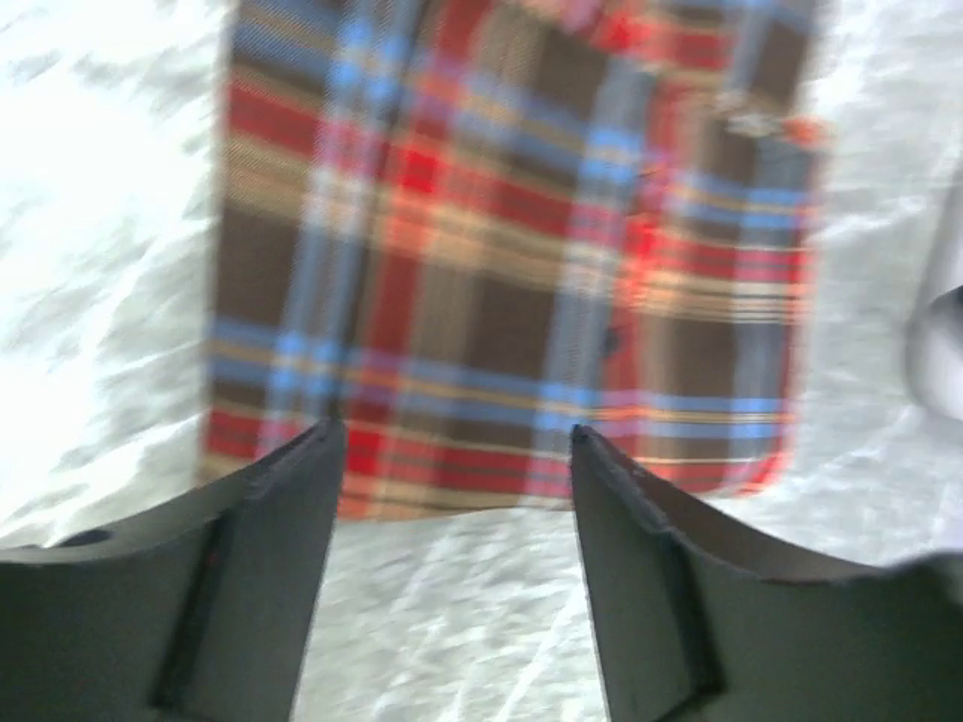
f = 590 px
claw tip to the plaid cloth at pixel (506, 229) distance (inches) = 4.9
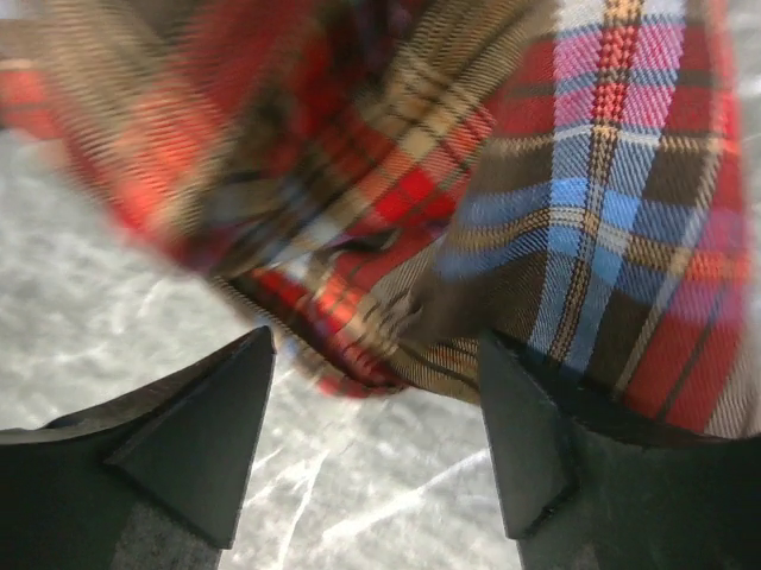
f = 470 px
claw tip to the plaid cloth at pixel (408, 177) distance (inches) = 2.1
